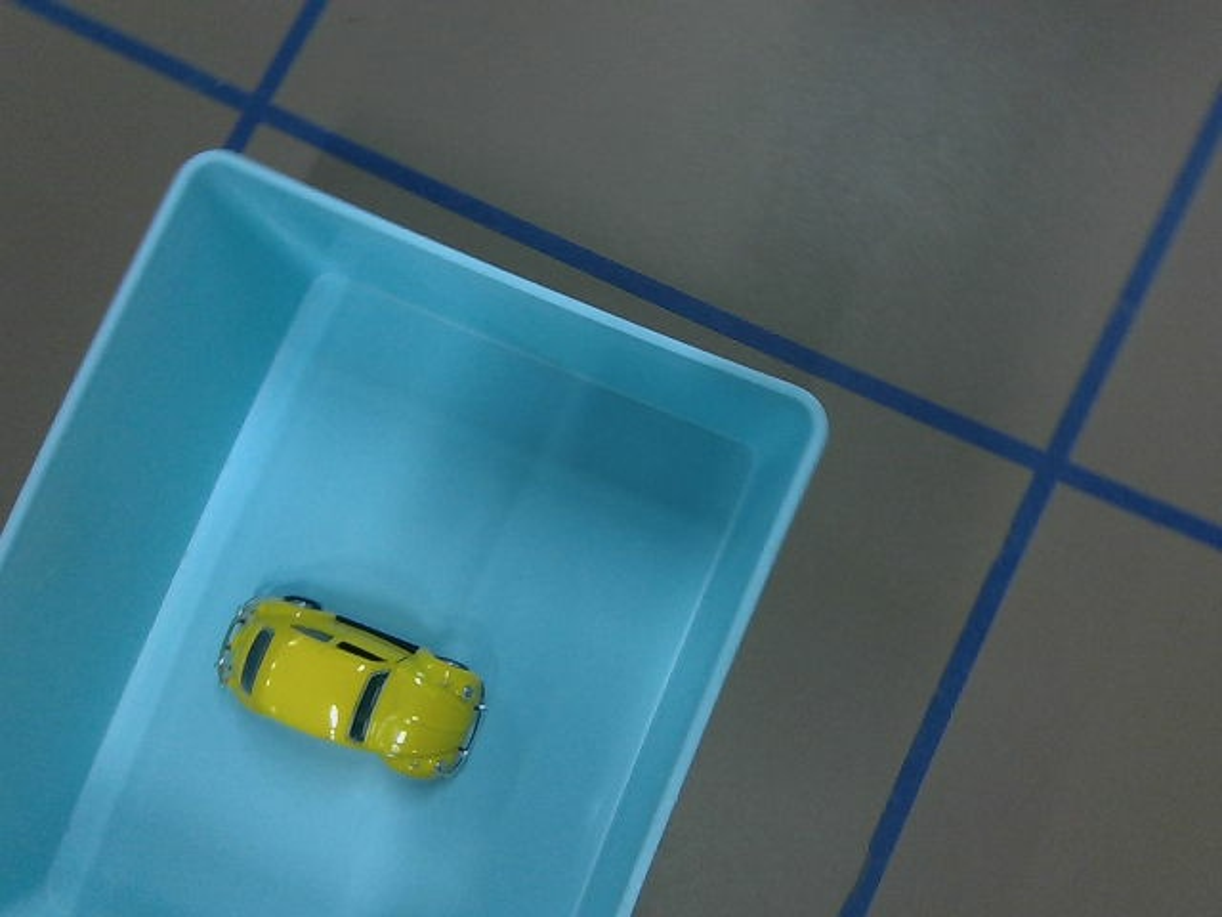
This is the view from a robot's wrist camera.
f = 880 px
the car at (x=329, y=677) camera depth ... 35.2 cm
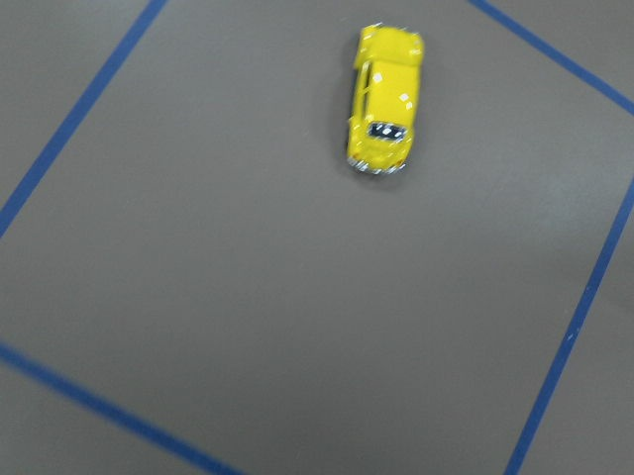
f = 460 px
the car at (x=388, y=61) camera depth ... 32.2 cm
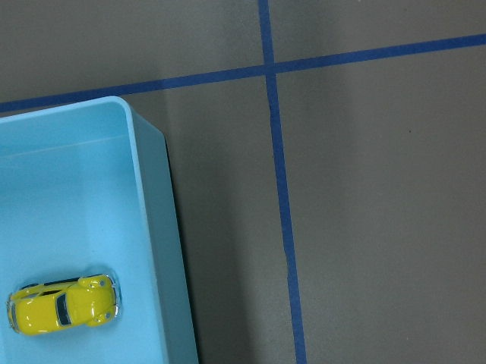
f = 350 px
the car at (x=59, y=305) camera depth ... 33.0 cm
